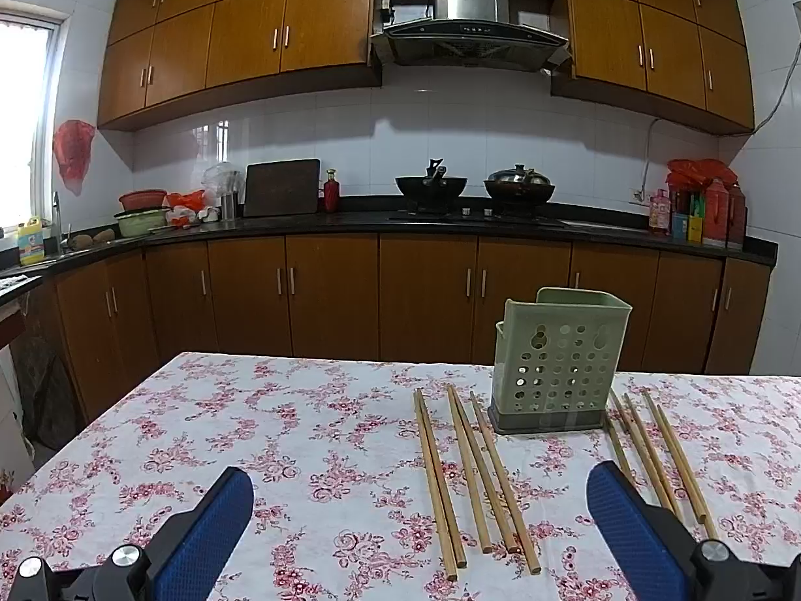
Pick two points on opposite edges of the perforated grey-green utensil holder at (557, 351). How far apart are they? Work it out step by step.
Physical size ≈ 15.7 cm
Opposite edges: (554, 431), (566, 288)
Apparent size = √((566 - 554)² + (431 - 288)²) = 144 px
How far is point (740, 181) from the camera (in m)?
1.58
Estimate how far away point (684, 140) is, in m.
1.74
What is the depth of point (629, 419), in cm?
43.8
